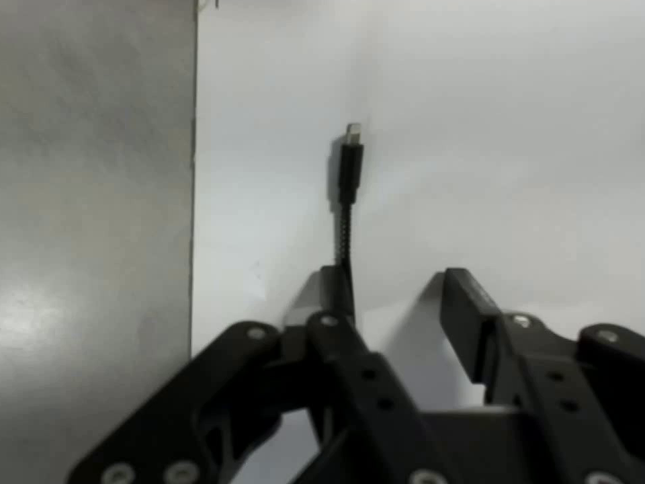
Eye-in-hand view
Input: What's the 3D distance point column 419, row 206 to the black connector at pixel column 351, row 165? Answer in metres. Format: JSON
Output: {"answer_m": 0.028}
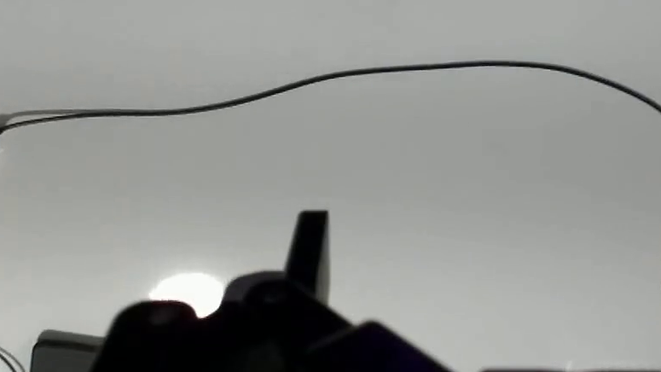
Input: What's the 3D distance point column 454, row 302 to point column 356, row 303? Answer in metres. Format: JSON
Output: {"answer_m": 0.106}
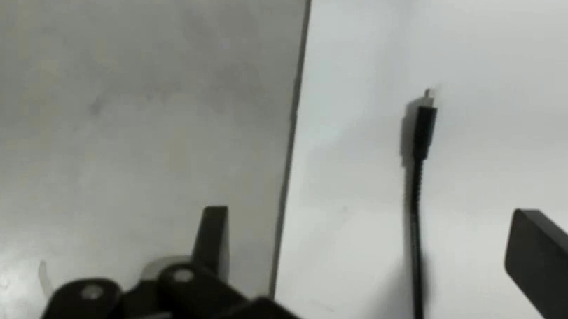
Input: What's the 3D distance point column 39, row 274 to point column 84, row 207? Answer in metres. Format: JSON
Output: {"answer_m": 0.035}
